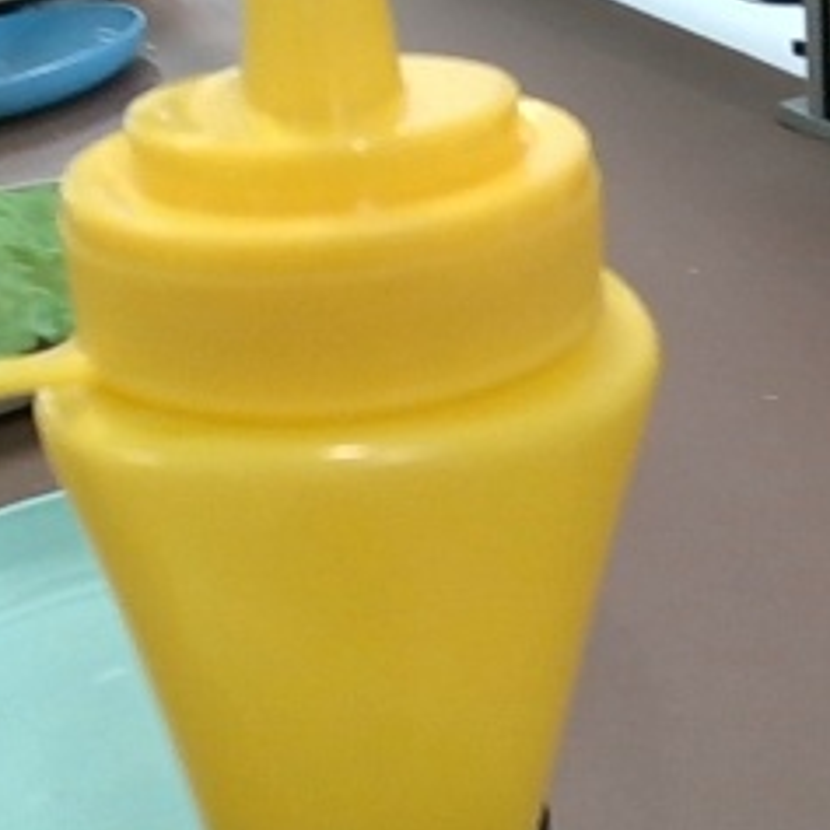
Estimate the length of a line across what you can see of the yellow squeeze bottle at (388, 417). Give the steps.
Real size ~ 3.9 cm
Edge pixels: (90, 532), (645, 318)
Size in pixels = sqrt((645 - 90)**2 + (532 - 318)**2) = 595 px
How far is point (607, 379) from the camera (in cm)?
8.8
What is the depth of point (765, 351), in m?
0.451
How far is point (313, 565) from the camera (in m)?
0.083
